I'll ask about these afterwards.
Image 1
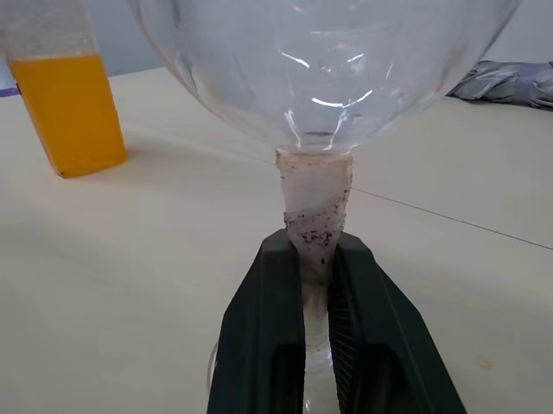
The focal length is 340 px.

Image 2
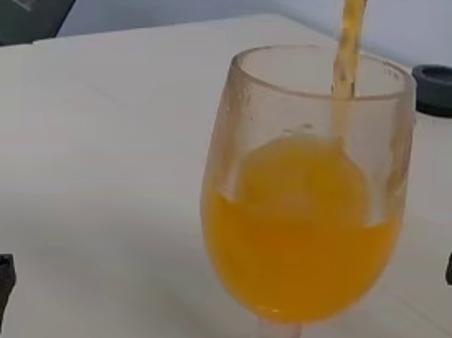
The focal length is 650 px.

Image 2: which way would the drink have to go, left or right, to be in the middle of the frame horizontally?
Left
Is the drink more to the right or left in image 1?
Left
